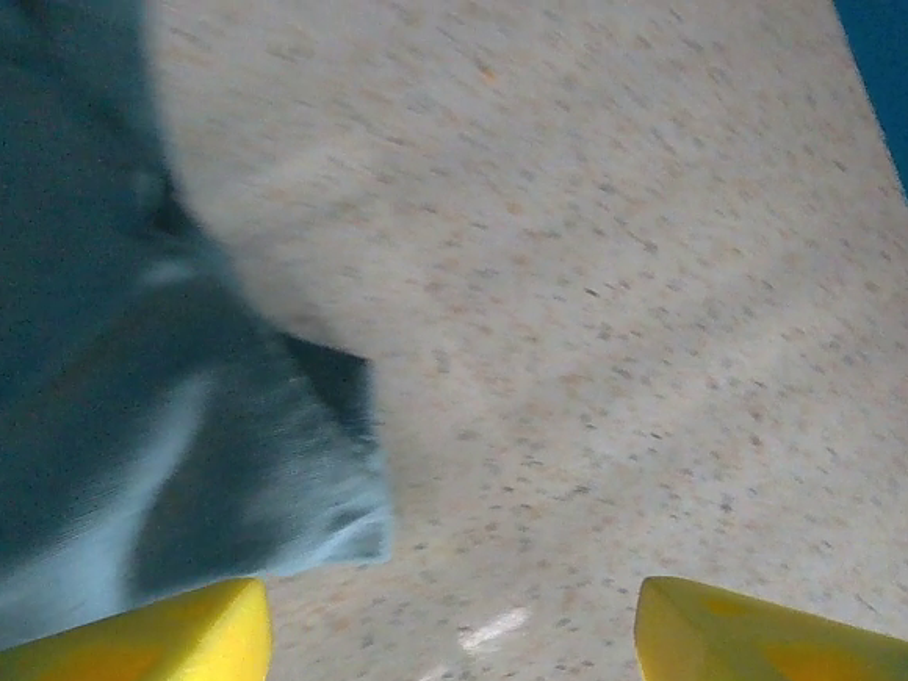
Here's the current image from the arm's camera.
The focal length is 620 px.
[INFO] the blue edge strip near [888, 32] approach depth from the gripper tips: 22 cm
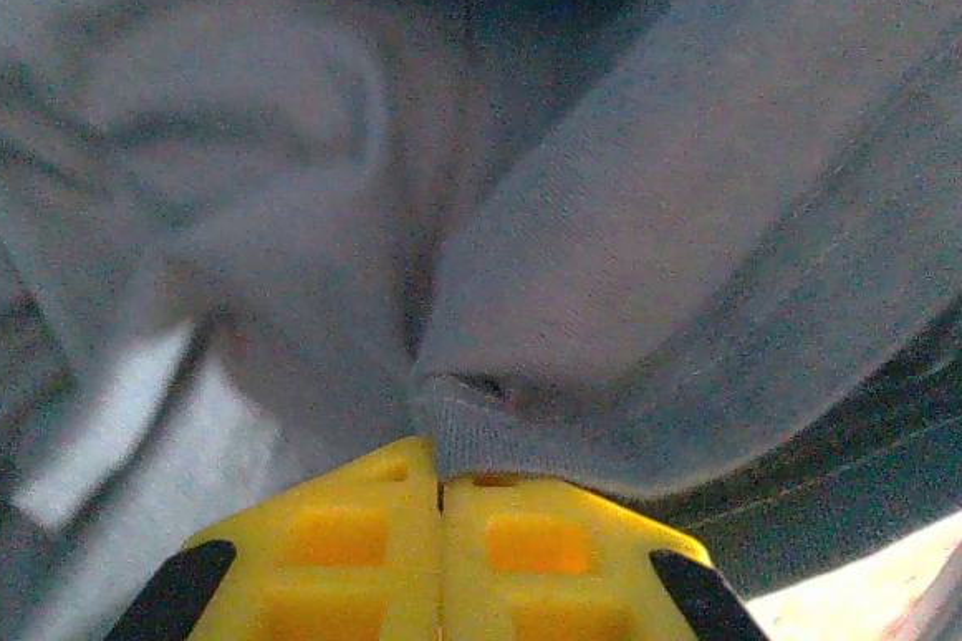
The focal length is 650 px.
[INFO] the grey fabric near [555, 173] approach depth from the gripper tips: 2 cm
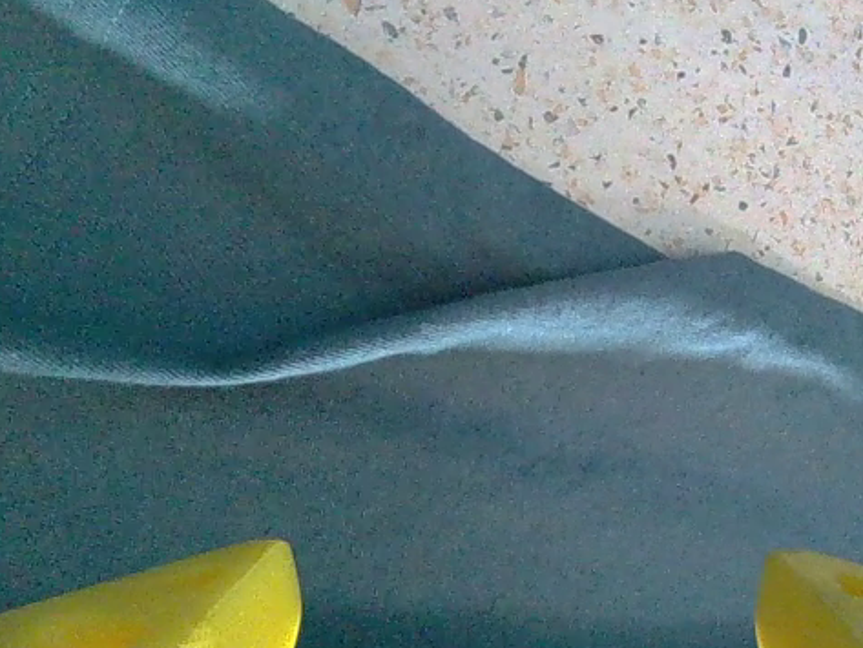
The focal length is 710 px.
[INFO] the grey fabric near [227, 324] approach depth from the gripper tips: 6 cm
